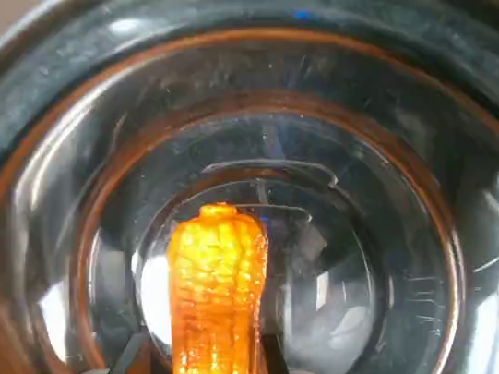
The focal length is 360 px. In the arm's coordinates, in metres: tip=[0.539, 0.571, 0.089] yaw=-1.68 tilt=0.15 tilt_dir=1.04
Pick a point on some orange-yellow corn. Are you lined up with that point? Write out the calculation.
Orange-yellow corn: pixel (215, 313)
Spot straight below the gripper: (205, 348)
Gap right in the image ≈ 0.006 m
Gap up in the image ≈ 0.018 m
Image right, in the arm's axes = (cos(yaw), sin(yaw)) = (cos(-1.68), sin(-1.68)) = (-0.109, -0.994)
Image up, in the arm's axes = (-sin(yaw), cos(yaw)) = (0.994, -0.109)
Move = gap right · image right + gap up · image up = 0.006 · (-0.109, -0.994) + 0.018 · (0.994, -0.109) = (0.017, -0.008) m
Goal = tip + move = (0.539, 0.571) + (0.017, -0.008) = (0.556, 0.563) m
Distance to move = √(0.017² + (-0.008)²) = 0.019 m
Lined up (within 0.02 m)? 0.019 < 0.02, so yes
